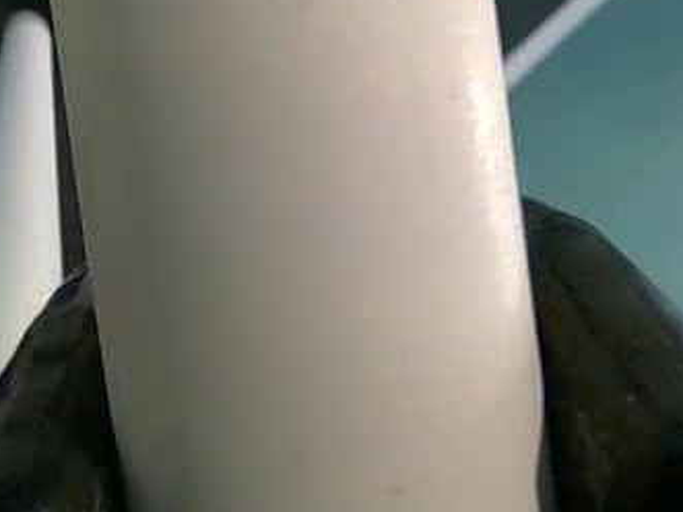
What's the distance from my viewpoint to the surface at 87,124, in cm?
6 centimeters

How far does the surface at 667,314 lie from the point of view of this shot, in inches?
3 inches

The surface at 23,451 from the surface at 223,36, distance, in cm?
3 centimeters

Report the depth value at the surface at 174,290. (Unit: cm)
6 centimeters

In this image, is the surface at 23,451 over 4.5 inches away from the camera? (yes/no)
no

